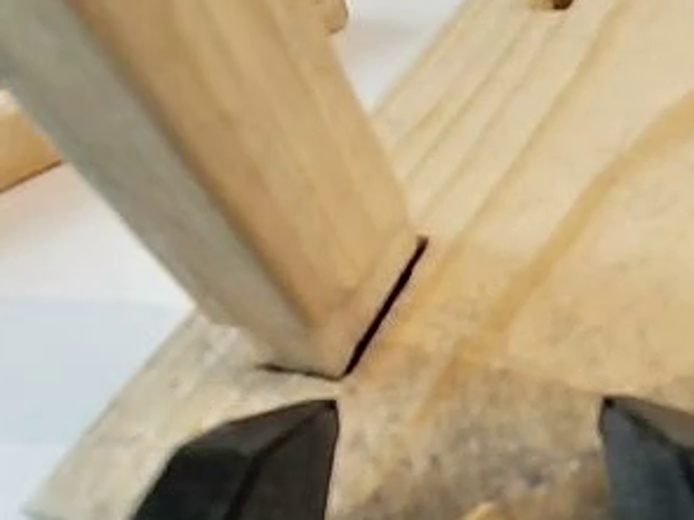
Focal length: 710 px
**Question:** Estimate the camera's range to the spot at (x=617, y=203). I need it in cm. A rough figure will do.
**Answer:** 14 cm.

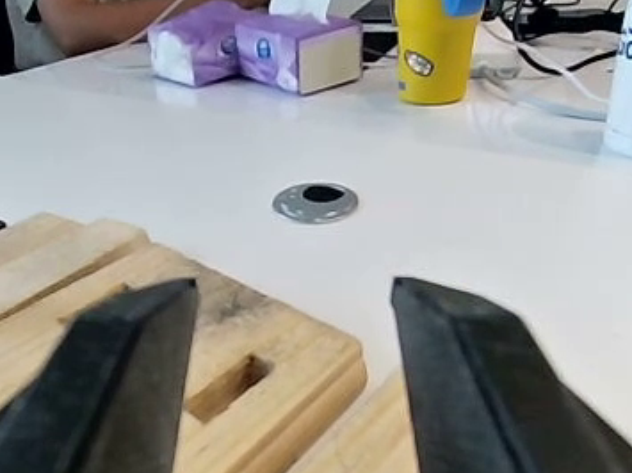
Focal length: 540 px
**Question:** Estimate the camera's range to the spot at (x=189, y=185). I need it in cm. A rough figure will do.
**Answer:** 40 cm.

